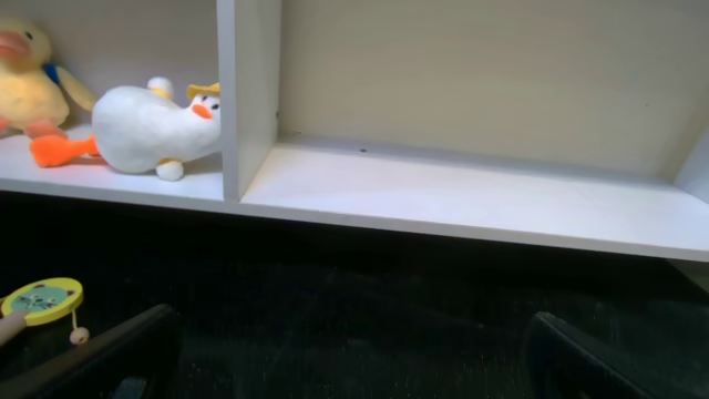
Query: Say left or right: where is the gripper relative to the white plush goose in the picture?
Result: Right.
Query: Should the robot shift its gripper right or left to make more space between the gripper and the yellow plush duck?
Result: Right.
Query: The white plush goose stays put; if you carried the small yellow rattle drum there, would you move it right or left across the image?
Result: Right.
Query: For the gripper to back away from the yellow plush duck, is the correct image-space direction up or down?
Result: Down.
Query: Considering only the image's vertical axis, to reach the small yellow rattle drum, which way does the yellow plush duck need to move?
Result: Down.
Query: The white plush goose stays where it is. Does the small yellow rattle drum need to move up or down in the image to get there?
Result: Up.
